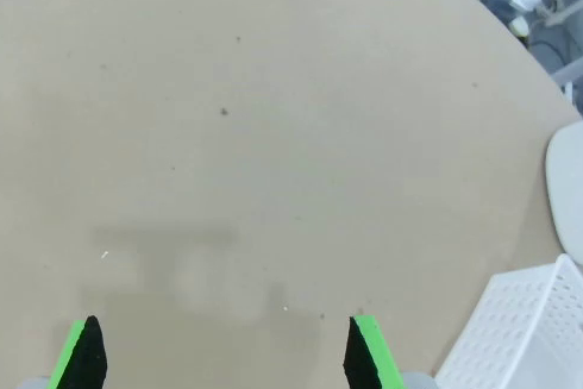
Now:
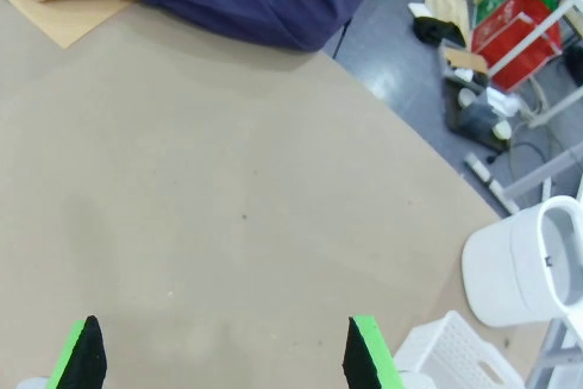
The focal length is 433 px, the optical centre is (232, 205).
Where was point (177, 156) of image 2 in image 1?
[107, 26]
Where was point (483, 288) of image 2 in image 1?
[581, 212]
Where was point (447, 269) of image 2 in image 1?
[529, 184]
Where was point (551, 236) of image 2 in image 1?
out of view
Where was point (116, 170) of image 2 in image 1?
[10, 61]
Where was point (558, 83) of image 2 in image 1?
out of view
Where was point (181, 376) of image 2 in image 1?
[137, 388]
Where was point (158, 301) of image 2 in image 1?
[87, 267]
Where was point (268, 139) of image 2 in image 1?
out of view
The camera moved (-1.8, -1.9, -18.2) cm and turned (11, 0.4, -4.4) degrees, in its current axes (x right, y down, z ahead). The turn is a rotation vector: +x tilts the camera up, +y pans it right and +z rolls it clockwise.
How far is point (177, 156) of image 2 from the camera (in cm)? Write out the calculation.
Match in image 1: (107, 26)
Lens distortion: too large to triangulate
Depth by eye ≈ 45.8 cm
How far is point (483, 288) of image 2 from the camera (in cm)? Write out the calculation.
Match in image 1: (581, 212)
Lens distortion: too large to triangulate
Depth by eye ≈ 44.7 cm
